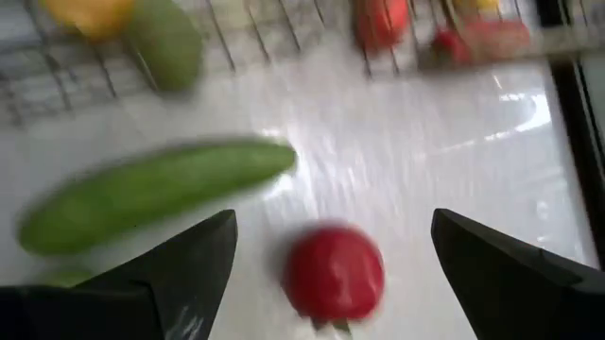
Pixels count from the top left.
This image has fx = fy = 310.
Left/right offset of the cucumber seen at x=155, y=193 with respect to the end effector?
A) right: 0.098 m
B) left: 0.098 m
B
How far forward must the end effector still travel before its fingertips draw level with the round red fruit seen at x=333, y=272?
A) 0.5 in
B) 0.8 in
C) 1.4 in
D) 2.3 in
D
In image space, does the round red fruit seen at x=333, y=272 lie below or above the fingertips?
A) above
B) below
B
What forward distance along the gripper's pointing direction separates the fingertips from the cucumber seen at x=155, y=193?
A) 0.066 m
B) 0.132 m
A
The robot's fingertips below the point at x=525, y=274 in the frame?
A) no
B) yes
A
